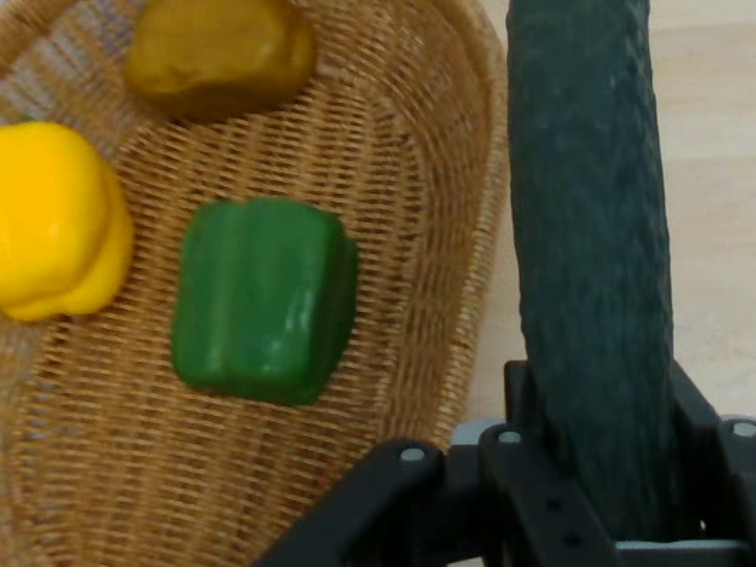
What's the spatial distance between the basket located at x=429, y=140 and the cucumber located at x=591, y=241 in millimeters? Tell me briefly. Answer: roughly 263 mm
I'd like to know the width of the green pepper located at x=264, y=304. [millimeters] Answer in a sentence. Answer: I'd say 74 mm.
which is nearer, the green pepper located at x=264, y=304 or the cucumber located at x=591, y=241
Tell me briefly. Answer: the cucumber
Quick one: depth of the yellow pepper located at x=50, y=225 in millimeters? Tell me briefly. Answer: Roughly 348 mm.
